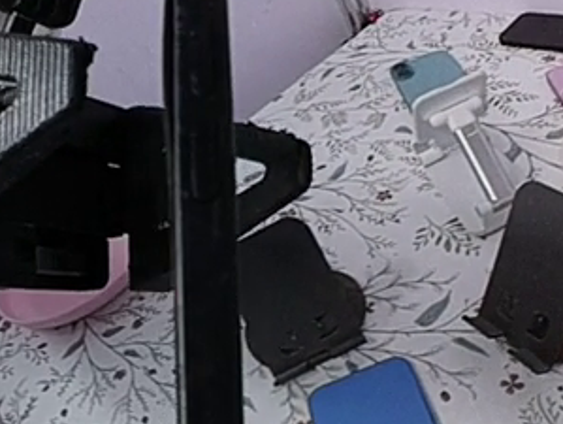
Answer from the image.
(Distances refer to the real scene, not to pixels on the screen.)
**Question:** What's the straight distance from pixel column 526, row 134 over to pixel column 518, row 179? Reply in plain English.
**Answer:** Straight-line distance, pixel column 526, row 134 to pixel column 518, row 179: 6.6 cm.

**Question:** Tell me the distance from the camera to pixel column 253, row 421. Answer in a sentence.
**Answer:** From the lens, pixel column 253, row 421 is about 41.4 cm away.

**Question:** How far is pixel column 17, row 396 from me, looking through this camera? Answer in a sentence.
**Answer:** The camera is separated from pixel column 17, row 396 by 52.2 cm.

**Question:** closest to cam between pixel column 328, row 298 and pixel column 518, row 179? Answer in a sentence.
**Answer:** In this photo, of pixel column 328, row 298 and pixel column 518, row 179, the one closer to the camera is pixel column 328, row 298.

